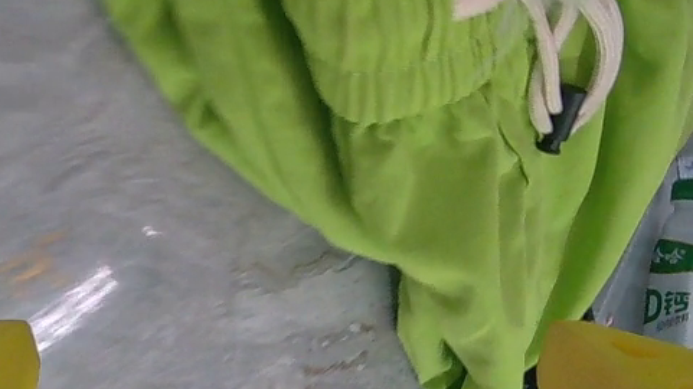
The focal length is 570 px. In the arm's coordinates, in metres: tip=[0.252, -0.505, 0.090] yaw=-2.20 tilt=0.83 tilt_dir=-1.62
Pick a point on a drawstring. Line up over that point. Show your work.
Drawstring: at (561, 39)
Where the gripper would land: (108, 273)
Offset right in the image ≈ 0.118 m
Offset up in the image ≈ 0.064 m
Image right, in the arm's axes = (cos(yaw), sin(yaw)) = (cos(-2.20), sin(-2.20)) = (-0.589, -0.808)
Image up, in the arm's axes = (-sin(yaw), cos(yaw)) = (0.808, -0.589)
Move = offset right * image right + offset up * image up = 0.118 * (-0.589, -0.808) + 0.064 * (0.808, -0.589) = (-0.018, -0.133) m
Target = tip + move = (0.252, -0.505) + (-0.018, -0.133) = (0.234, -0.638) m
Length of the move = sqrt((-0.018)^2 + (-0.133)^2) = 0.134 m
Lined up to begin with (within 0.02 m)? 0.134 >= 0.02, so no
